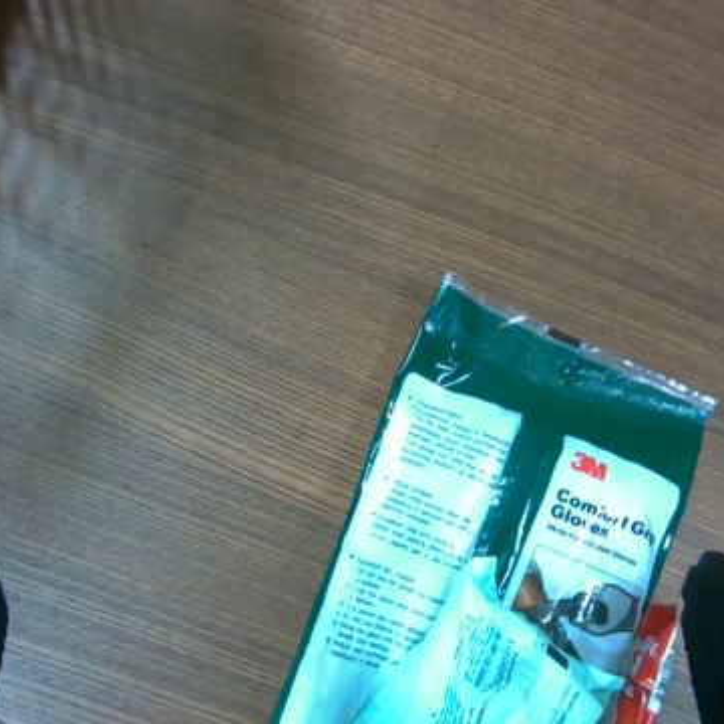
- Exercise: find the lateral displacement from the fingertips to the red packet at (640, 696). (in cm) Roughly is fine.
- 11 cm to the right
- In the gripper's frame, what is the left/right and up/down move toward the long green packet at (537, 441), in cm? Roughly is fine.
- 8 cm to the right, 8 cm down
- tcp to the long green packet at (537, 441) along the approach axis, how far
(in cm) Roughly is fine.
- Around 16 cm
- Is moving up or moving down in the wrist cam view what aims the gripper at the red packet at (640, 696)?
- Down
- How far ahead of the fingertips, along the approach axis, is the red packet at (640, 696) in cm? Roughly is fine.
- Around 9 cm
